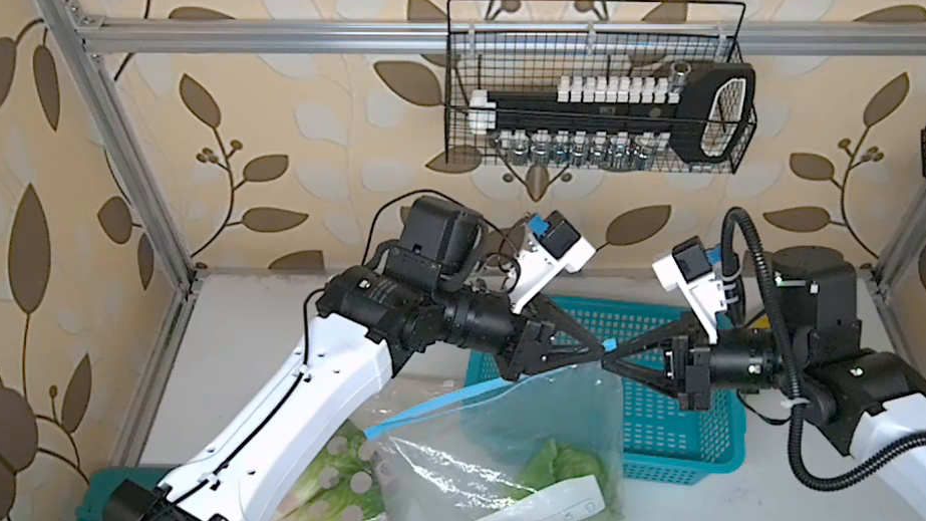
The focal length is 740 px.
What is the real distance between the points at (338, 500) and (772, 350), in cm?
51.3
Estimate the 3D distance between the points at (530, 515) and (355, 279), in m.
0.329
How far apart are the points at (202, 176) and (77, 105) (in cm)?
18.7
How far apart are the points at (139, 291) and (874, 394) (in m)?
1.051
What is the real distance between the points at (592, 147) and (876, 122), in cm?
45.2
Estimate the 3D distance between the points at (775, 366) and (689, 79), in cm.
35.5
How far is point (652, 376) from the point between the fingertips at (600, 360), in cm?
5.2
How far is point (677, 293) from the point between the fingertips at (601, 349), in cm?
9.4
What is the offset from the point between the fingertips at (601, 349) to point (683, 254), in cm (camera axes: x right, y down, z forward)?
6.3, -8.4, -6.0
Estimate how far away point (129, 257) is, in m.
1.145
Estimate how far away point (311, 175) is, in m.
1.121
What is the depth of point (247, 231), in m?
1.208
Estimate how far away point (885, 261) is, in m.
1.227
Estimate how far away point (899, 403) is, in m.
0.560
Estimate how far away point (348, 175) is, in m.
1.122
